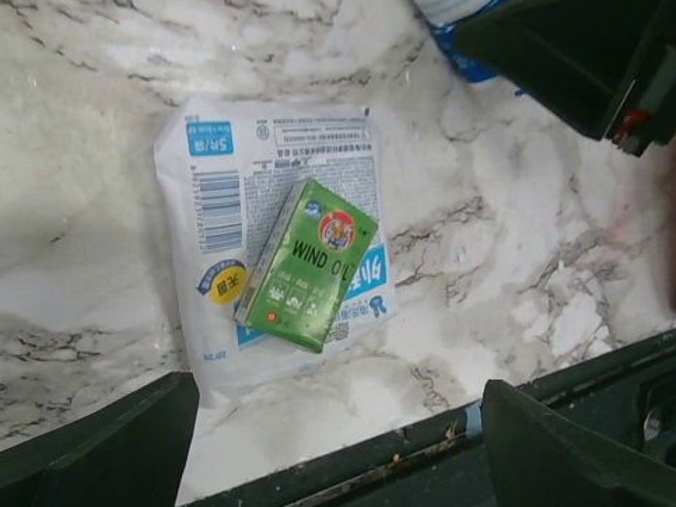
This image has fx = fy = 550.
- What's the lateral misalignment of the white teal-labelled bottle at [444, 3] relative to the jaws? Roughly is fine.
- right by 4 centimetres
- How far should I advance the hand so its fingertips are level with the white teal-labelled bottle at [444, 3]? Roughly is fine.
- 17 centimetres
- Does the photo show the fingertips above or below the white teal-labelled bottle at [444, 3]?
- below
